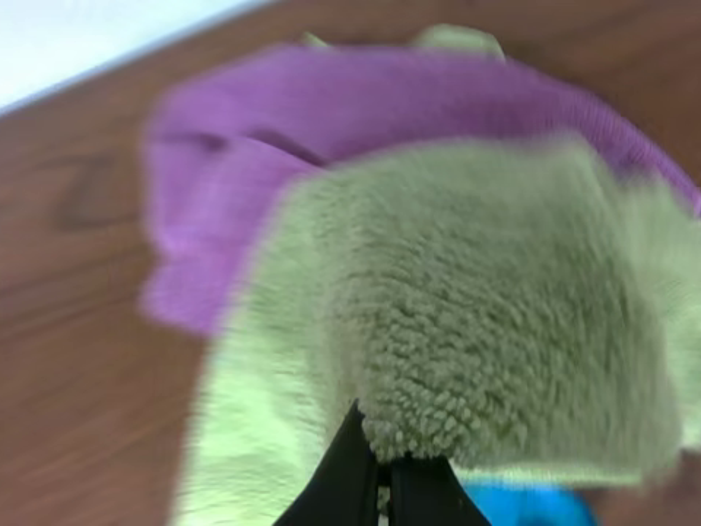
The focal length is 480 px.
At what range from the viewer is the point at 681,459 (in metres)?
0.21

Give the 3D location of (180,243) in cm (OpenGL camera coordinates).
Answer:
(-8.6, 1.0, -24.7)

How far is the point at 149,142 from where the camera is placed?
1.007ft

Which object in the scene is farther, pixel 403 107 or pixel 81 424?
pixel 81 424

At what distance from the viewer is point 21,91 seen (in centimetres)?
33.0

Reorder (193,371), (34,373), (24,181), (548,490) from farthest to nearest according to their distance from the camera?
1. (24,181)
2. (34,373)
3. (193,371)
4. (548,490)

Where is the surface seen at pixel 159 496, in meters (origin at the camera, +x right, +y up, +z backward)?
(-0.101, -0.124, -0.259)

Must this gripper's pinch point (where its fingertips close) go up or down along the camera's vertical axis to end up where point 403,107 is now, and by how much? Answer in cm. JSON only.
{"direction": "up", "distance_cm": 10.8}

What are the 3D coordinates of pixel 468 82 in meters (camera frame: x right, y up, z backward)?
(0.055, 0.084, -0.216)

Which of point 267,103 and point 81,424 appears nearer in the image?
point 267,103

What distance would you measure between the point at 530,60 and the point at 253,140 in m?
0.17

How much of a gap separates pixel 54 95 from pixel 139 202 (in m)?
0.11

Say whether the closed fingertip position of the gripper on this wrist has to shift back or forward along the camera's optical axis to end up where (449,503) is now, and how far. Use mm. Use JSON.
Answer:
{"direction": "back", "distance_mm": 39}

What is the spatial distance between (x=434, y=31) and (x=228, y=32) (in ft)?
0.44

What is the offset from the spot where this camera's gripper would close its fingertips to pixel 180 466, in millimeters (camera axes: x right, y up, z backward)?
(-97, -75, -165)

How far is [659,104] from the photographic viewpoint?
247mm

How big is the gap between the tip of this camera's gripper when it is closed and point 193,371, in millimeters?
199

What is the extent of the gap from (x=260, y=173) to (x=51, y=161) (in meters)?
0.18

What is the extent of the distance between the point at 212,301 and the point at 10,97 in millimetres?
228

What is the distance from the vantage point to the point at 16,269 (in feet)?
1.01

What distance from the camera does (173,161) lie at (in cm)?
25.9

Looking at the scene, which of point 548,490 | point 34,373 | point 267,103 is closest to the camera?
point 548,490

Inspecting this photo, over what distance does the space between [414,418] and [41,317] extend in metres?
0.29

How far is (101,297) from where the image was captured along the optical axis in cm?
29.0

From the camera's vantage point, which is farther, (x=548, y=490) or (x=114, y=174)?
(x=114, y=174)

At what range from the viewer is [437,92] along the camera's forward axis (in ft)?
0.72

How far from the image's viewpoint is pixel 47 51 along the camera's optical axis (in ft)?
1.03
